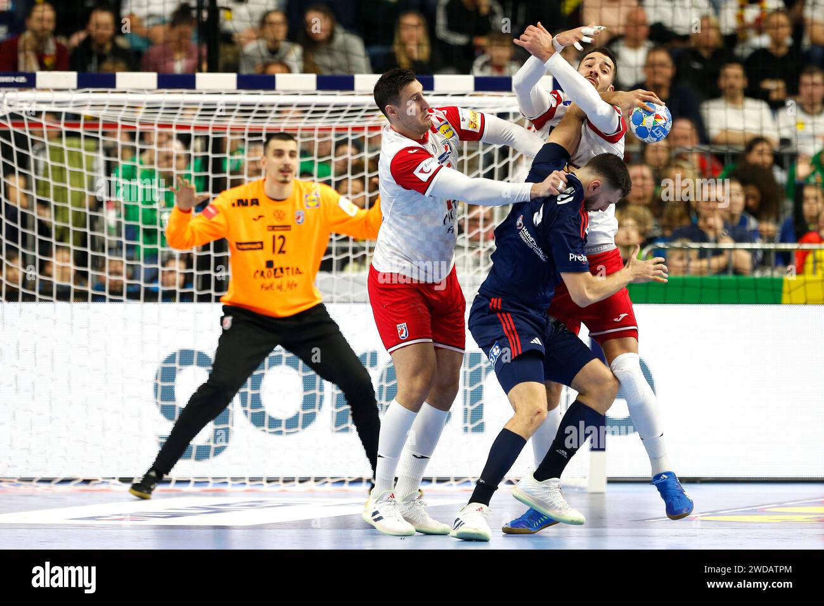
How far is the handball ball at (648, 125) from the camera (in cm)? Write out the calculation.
Opposite edges: (629, 122), (672, 122)
True span: about 20.1 cm
Span in the image = 672 - 629 = 43 px
Focal length: about 1050 px
Distance from the camera = focal length * true span / span in the image = 1050 * 20.1 / 43 = 490.8 cm
